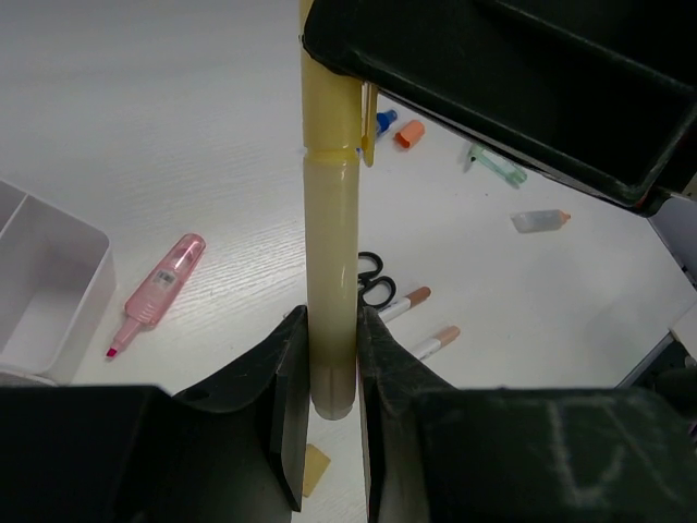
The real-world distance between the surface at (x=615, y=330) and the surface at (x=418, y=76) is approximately 22.6 inches.
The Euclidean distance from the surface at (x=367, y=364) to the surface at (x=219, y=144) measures 14.7 inches.
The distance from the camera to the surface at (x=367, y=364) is 3.6 inches.
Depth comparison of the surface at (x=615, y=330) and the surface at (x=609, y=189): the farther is the surface at (x=615, y=330).
